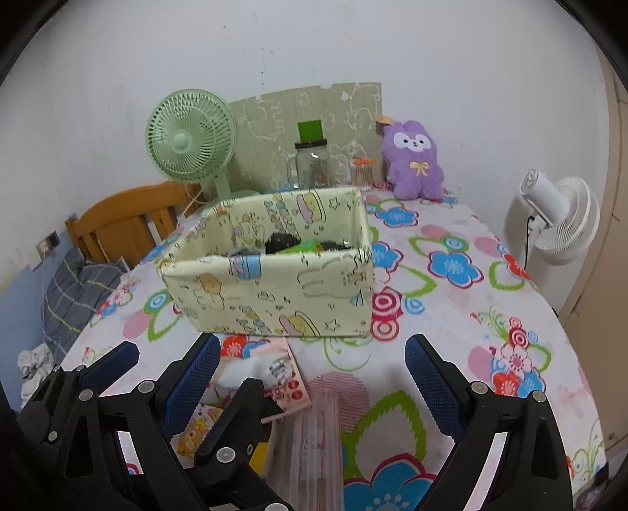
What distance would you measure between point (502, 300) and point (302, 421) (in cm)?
25.5

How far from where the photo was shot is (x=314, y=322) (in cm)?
21.1

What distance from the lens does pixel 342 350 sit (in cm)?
21.5

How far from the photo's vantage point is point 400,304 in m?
0.249

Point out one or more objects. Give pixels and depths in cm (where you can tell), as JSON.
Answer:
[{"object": "small orange-capped jar", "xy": [361, 171], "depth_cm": 53.1}, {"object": "pink printed packet", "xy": [289, 377], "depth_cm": 17.4}, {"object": "pale yellow cartoon-print fabric box", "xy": [275, 291], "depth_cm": 19.2}, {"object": "clear plastic packet", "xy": [318, 440]}, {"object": "white fan", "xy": [557, 220]}, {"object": "purple plush rabbit", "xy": [416, 161], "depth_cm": 45.8}]

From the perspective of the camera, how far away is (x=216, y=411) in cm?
15.1

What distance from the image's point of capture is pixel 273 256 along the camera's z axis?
6.95 inches

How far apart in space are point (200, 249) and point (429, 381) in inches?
10.27

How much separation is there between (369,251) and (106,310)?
1.440ft

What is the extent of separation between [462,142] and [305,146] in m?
0.447

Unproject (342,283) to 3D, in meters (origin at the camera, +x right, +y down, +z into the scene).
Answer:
(0.023, 0.010, 0.181)

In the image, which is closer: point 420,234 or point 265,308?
point 265,308

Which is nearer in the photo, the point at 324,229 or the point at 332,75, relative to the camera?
the point at 324,229

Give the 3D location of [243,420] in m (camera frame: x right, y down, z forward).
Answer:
(-0.028, 0.061, 0.082)

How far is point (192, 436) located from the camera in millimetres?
131

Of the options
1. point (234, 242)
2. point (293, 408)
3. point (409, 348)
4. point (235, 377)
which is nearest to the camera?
point (409, 348)

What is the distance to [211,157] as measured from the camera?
422 mm

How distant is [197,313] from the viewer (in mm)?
221
